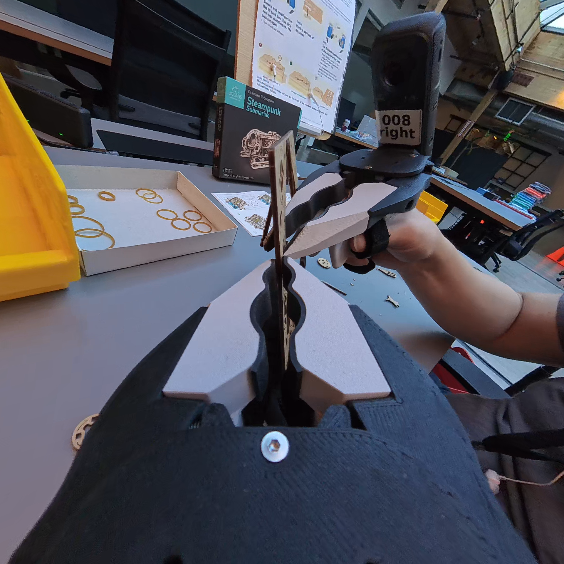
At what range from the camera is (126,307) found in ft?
0.749

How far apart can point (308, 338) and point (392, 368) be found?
2.7 cm

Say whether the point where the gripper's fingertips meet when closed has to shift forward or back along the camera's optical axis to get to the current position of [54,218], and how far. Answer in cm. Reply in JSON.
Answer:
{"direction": "forward", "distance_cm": 4.1}

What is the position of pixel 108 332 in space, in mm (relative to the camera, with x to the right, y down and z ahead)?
(-151, 44, 206)

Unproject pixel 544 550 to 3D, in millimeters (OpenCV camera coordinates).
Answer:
(209, 214, 189)

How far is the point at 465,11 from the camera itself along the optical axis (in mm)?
4575

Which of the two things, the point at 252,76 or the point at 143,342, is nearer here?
the point at 143,342

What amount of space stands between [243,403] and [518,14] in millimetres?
8247

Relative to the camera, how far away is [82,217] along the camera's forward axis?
288mm

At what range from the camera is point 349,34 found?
0.603 m

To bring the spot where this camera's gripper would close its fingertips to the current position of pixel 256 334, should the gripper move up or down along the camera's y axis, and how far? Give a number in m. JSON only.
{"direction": "down", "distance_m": 0.033}

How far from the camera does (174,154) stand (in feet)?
1.722

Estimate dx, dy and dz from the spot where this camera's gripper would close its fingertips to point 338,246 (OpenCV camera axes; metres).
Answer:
(0.044, -0.013, 0.028)

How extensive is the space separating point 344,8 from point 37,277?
0.836 meters

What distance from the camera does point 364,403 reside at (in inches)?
2.45

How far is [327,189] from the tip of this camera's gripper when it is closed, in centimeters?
8.1

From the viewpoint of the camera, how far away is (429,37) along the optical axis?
0.147 metres

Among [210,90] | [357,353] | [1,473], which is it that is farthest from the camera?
[210,90]

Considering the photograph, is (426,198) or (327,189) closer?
(327,189)

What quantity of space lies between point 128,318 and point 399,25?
12.11 inches

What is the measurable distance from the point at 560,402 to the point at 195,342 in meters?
0.406

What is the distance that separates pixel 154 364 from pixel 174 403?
1.6cm

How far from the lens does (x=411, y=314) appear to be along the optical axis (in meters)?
0.410

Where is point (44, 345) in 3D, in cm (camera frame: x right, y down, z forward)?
(-18.3, 4.9, 18.2)

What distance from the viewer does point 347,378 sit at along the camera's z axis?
0.223ft

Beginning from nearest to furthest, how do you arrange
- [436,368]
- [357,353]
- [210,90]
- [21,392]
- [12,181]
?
[357,353]
[21,392]
[12,181]
[436,368]
[210,90]

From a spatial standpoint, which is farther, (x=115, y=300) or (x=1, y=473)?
(x=115, y=300)
